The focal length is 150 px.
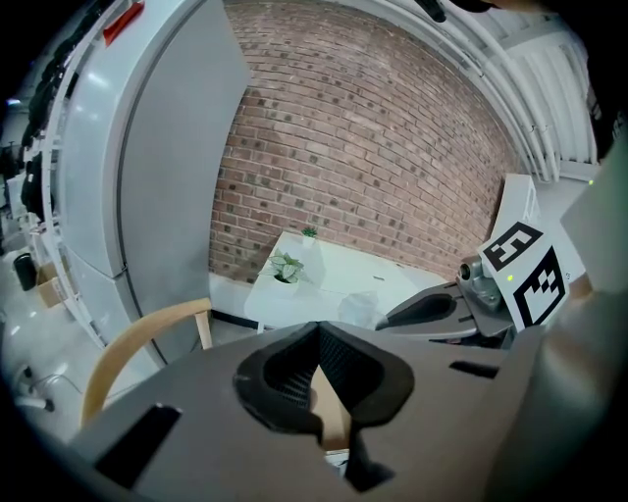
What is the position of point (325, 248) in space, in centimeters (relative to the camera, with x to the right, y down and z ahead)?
(3.0, -0.6, 48.6)

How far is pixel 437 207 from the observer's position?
0.843m

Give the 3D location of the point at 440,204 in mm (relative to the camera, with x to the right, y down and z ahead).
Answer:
(865, -321, 838)

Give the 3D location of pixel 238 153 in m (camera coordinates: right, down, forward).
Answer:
(-0.402, -0.505, 0.641)

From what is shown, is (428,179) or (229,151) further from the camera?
(428,179)

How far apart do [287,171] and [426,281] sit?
1.053 metres

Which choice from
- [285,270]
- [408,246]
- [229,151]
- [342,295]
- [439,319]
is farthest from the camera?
[408,246]

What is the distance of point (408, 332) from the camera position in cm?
12.0

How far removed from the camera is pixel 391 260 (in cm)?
94.2

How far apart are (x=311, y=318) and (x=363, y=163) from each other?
797 mm

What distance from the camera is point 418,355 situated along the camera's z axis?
0.051 meters

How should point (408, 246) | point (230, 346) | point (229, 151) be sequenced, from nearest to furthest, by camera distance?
1. point (230, 346)
2. point (229, 151)
3. point (408, 246)

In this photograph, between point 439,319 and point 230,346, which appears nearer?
point 230,346

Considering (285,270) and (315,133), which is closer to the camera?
(285,270)

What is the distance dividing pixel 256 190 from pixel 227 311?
83.2 cm

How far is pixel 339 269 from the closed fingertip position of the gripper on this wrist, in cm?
26.7

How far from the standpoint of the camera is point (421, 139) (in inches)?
26.83

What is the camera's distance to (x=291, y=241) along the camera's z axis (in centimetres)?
67.1

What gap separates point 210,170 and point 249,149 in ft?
0.759

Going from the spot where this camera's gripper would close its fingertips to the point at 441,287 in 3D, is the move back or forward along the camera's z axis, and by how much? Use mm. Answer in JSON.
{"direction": "forward", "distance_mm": 42}

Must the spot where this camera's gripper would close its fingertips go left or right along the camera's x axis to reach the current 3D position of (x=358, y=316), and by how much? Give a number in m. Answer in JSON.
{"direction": "right", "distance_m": 0.039}

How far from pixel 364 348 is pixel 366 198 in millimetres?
838

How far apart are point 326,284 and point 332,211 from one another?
528mm

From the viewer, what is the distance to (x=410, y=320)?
14.8cm

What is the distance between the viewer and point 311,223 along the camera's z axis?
80.7 centimetres

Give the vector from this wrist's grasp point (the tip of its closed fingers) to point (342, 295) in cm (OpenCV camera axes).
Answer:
(6.2, 6.5, 26.5)

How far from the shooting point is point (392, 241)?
894 millimetres
